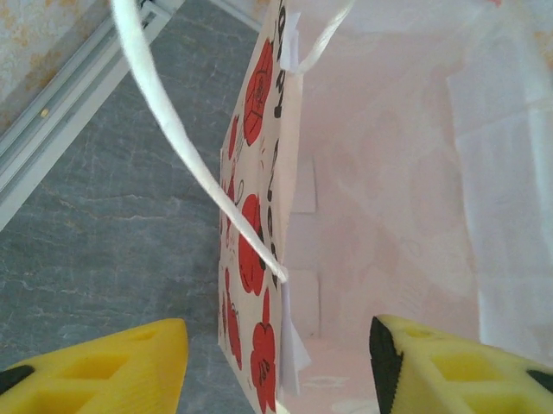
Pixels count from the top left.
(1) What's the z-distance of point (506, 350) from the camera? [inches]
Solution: 6.3 in.
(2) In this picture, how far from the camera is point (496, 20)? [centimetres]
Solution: About 16.9 cm.
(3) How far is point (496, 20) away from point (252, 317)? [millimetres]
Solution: Roughly 194 mm.
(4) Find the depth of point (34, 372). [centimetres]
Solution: Maybe 6.4 cm.
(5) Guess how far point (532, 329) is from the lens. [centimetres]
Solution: The depth is 15.0 cm.
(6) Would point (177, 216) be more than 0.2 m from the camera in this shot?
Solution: Yep.
